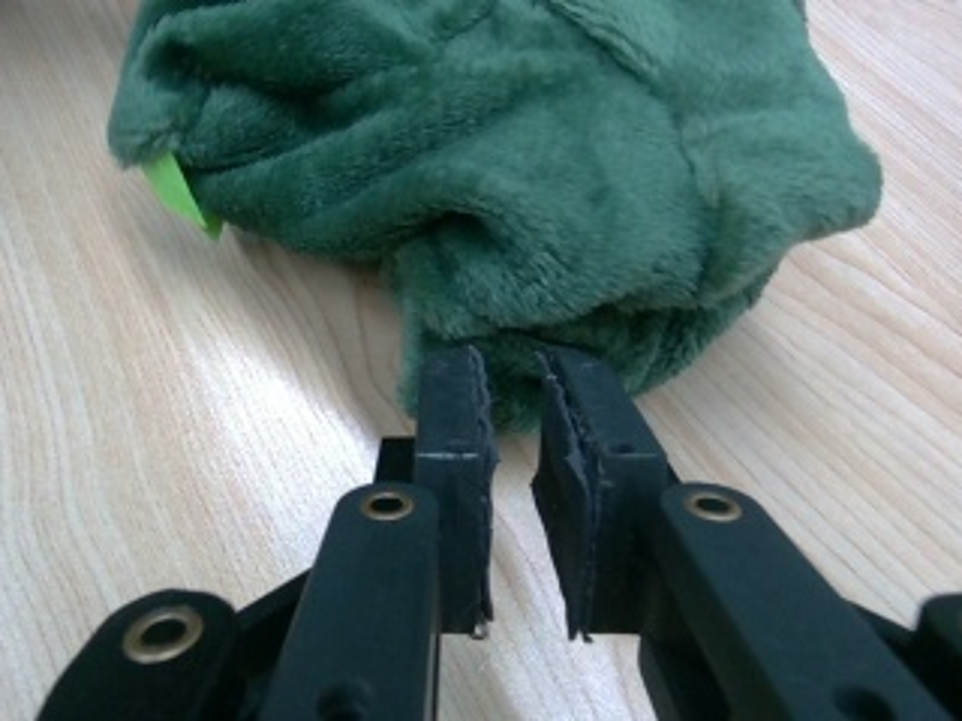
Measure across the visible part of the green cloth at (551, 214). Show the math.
Actual size ≈ 12.8 cm
Endpoints: (217, 214), (870, 214)
Apparent size = 870 - 217 = 653 px
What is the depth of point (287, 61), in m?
0.123
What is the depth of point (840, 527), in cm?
14.1
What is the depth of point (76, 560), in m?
0.123
